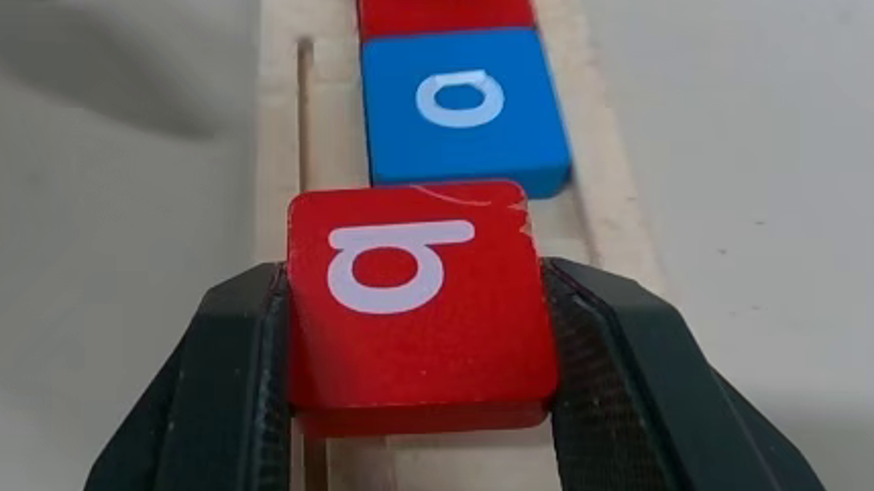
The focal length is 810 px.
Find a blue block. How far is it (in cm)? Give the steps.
Location: (459, 104)
Edge pixels: (367, 122), (558, 111)
Span in the image = √((558 - 367)² + (122 - 111)²) = 191 px
True span ≈ 3.1 cm
Depth = focal length · true span / span in the image = 810 · 3.1 / 191 = 13.1 cm
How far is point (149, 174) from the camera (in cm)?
13.9
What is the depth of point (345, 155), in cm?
13.3
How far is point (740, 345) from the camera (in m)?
0.117
